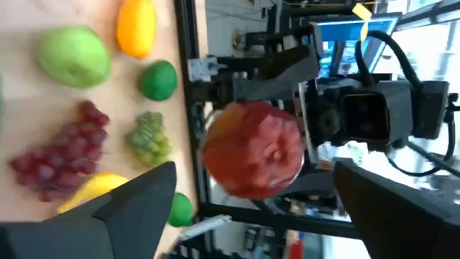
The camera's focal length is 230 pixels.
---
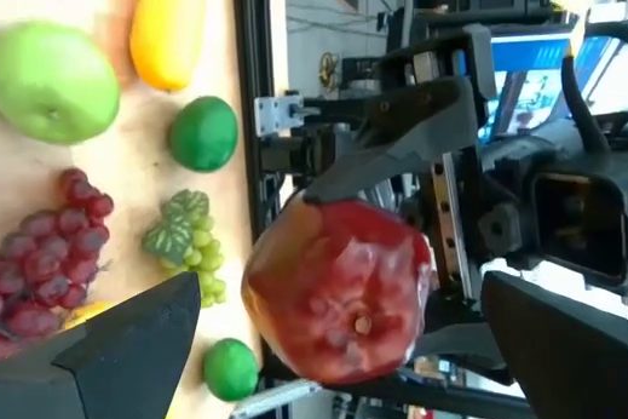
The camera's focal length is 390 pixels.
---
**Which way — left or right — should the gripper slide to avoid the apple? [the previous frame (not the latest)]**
Right

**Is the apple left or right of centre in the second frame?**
Left

